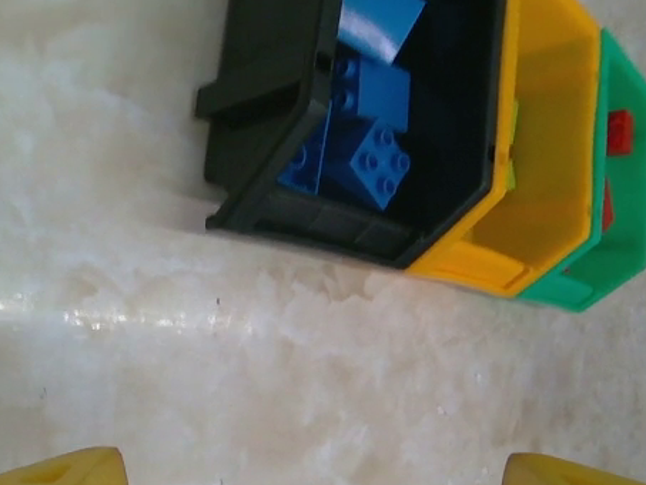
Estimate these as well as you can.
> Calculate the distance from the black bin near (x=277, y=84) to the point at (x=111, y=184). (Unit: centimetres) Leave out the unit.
7.7
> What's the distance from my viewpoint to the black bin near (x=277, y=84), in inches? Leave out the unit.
7.9
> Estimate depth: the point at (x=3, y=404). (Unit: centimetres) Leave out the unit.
19.0
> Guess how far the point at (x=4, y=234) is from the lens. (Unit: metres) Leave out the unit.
0.193
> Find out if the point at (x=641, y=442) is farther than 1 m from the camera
No.
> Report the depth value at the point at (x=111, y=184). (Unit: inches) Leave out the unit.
8.7
